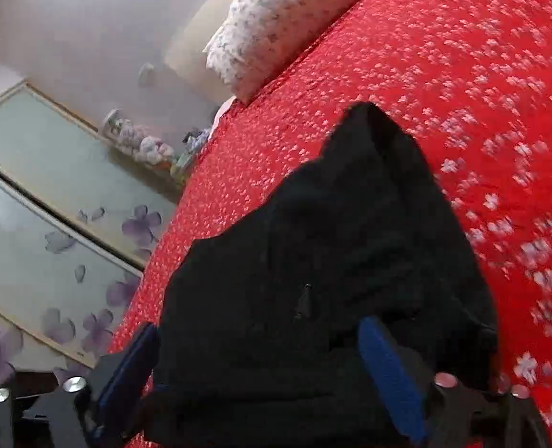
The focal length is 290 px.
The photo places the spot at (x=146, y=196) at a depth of 217 cm.
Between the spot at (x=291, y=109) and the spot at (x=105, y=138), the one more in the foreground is the spot at (x=291, y=109).
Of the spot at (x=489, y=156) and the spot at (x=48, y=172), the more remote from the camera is the spot at (x=48, y=172).
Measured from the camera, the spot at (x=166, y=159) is 210 cm away.
